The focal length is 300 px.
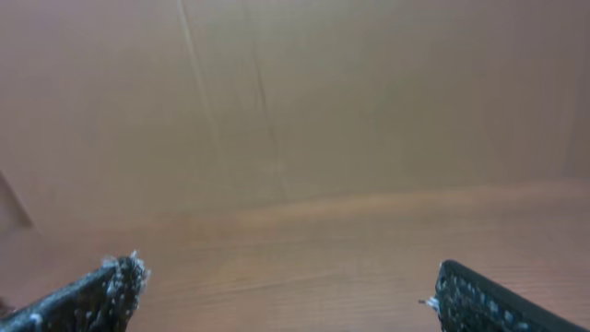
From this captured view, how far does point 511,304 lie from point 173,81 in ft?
2.390

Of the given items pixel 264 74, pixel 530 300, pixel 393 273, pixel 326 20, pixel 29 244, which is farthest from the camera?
pixel 29 244

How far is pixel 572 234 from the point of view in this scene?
48.9cm

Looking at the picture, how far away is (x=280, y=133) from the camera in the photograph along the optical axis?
0.694m

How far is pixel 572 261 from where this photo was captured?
44.0 cm

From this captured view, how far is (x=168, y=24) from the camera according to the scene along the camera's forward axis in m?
0.634

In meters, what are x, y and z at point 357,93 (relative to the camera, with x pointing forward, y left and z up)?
(0.635, -0.138, 0.151)

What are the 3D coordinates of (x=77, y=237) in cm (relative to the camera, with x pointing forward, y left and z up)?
(81.8, 59.2, -20.1)

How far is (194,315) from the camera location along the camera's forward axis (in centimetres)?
48.4

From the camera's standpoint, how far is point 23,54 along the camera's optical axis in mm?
708

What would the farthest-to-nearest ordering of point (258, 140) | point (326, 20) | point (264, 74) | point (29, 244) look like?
point (29, 244)
point (258, 140)
point (264, 74)
point (326, 20)

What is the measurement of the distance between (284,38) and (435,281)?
0.522m

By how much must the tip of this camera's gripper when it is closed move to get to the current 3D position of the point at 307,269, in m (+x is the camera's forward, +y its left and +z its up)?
(0.437, -0.027, -0.152)

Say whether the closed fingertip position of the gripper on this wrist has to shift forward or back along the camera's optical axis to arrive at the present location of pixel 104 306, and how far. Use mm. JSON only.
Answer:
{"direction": "back", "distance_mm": 20}

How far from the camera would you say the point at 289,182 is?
74.0cm

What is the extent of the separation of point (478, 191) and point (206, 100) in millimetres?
644

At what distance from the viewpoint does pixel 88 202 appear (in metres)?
0.858

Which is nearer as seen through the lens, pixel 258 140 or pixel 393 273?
pixel 393 273

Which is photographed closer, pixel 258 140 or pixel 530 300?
pixel 530 300

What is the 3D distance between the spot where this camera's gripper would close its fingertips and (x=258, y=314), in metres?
0.421

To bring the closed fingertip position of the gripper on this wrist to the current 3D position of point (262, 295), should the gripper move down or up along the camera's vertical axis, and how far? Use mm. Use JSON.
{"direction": "down", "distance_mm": 183}

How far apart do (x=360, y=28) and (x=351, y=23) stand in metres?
0.020

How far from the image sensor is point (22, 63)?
2.353ft

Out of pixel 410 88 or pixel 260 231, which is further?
pixel 260 231

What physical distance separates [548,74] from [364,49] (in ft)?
1.161

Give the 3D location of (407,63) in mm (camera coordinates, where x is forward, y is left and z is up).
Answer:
(597, -230, 204)

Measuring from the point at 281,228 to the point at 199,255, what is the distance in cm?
18.3
